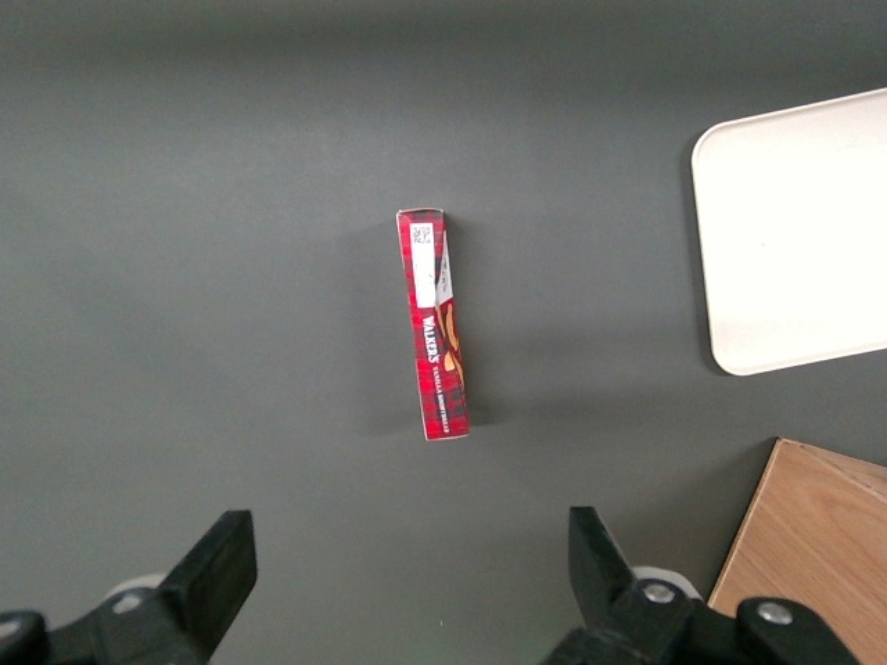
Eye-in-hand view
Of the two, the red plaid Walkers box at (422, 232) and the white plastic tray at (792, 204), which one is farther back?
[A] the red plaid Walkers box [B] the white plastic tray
B
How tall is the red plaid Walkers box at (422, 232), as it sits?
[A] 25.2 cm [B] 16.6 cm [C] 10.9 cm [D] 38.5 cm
C
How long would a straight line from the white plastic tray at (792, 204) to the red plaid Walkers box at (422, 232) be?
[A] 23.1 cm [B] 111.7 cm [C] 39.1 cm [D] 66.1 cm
C
